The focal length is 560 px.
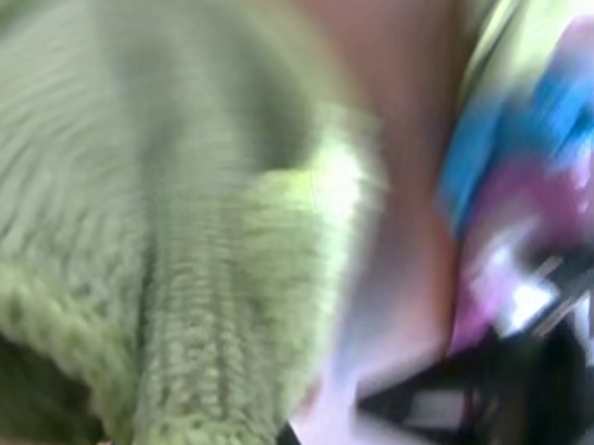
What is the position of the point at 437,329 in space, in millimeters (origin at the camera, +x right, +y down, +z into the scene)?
(108, 84, 476)

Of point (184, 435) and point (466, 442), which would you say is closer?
point (184, 435)

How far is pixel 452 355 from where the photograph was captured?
30.4 cm

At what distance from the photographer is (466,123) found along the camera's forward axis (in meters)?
0.476

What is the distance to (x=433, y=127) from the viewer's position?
18.32 inches

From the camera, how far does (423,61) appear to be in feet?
1.470

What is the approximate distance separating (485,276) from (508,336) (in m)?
0.168

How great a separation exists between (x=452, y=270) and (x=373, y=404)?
0.700 ft

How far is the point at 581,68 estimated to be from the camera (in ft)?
1.745

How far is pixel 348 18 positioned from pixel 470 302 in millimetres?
248

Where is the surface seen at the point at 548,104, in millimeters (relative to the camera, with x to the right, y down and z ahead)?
(203, -98, 498)

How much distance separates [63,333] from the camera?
0.239 feet

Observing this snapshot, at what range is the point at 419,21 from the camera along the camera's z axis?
17.37 inches

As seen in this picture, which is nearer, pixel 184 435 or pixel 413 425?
pixel 184 435

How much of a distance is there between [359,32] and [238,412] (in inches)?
12.99

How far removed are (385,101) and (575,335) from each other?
18.1 centimetres

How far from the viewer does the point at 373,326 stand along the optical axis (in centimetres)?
38.1

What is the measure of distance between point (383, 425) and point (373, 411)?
0.47 inches

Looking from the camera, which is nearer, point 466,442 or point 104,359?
point 104,359

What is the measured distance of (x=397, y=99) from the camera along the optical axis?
16.10 inches

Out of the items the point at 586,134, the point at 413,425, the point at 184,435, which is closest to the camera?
the point at 184,435

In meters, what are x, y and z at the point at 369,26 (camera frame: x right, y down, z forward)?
(0.046, -0.127, 0.372)

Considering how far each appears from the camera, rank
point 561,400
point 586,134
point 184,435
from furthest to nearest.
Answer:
point 586,134 → point 561,400 → point 184,435
